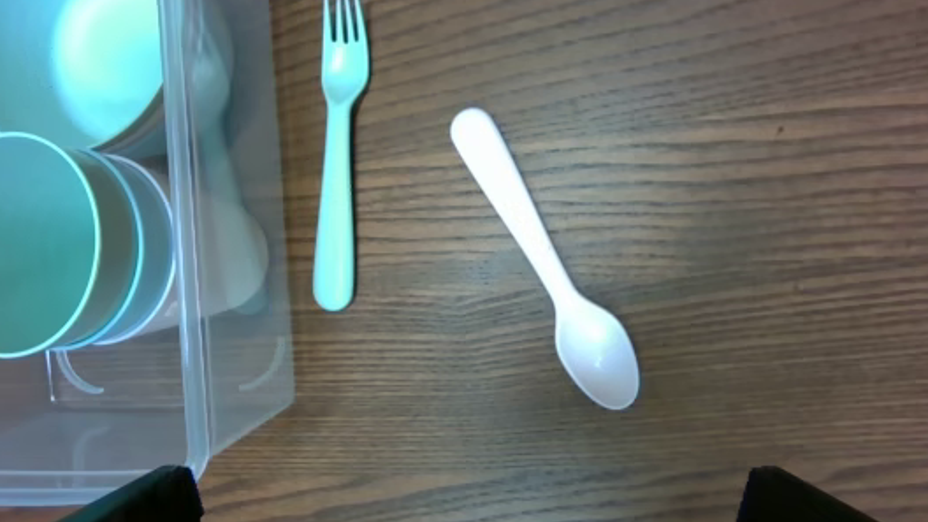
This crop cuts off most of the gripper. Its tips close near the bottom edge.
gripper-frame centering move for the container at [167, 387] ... left 0.169 metres / down 0.114 metres
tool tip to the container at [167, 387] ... 0.285 metres
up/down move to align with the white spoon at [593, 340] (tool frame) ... down 0.060 metres
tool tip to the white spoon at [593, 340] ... 0.182 metres
